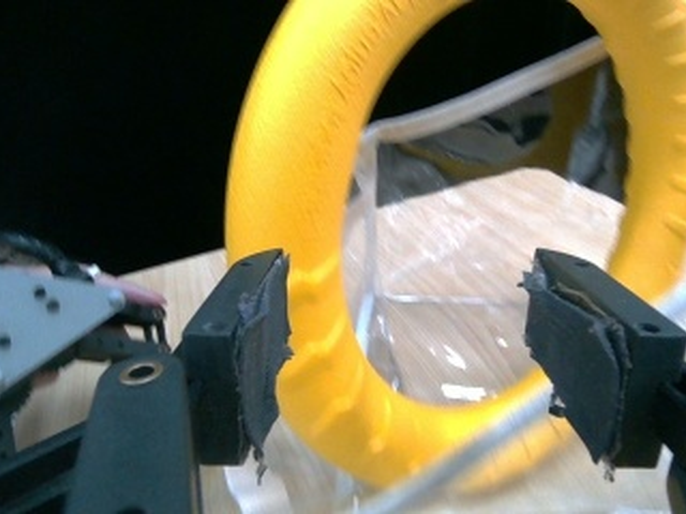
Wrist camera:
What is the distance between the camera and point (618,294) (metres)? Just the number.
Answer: 0.079
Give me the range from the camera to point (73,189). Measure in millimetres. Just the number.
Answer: 1046
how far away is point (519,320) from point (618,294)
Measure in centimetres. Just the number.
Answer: 30.0
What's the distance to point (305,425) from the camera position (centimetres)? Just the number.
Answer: 18.9
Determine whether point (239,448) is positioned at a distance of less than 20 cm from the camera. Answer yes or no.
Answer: Yes.
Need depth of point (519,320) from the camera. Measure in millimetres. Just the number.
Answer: 361
